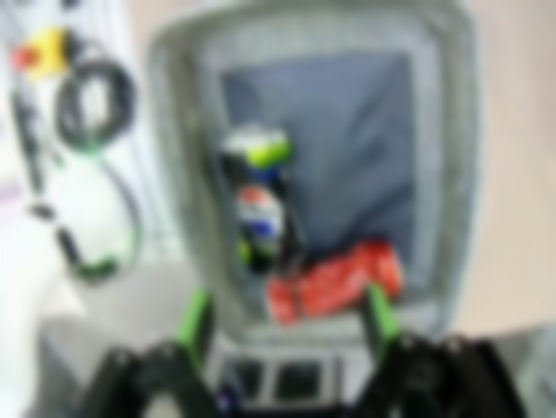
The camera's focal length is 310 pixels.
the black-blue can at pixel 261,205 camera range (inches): 10.1
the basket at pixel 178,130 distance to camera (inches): 8.8
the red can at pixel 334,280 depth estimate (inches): 11.2
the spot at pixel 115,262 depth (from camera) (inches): 21.3
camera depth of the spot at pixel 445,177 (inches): 9.8
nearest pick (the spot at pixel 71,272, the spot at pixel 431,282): spot at pixel 431,282
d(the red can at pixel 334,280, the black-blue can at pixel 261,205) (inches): 3.9
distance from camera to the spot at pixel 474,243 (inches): 8.0
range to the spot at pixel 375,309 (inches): 4.7
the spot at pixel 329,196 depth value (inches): 11.4
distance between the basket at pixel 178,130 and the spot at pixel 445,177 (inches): 8.9
